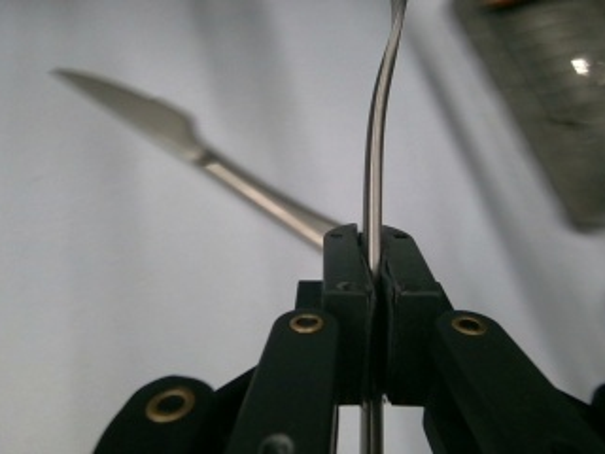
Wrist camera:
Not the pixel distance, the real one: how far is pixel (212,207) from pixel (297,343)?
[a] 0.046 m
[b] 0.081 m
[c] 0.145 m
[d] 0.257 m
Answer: [c] 0.145 m
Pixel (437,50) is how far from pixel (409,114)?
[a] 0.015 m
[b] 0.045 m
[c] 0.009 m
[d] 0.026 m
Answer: [b] 0.045 m
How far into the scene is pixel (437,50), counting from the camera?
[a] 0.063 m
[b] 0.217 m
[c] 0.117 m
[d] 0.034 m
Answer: [b] 0.217 m
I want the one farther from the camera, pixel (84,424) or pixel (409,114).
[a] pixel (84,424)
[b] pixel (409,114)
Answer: [b] pixel (409,114)
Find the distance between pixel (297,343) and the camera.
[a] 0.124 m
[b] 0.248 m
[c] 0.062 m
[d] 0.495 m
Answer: [c] 0.062 m
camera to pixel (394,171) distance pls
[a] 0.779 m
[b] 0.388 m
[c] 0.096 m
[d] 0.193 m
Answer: [d] 0.193 m
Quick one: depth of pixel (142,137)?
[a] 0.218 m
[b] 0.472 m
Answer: [a] 0.218 m
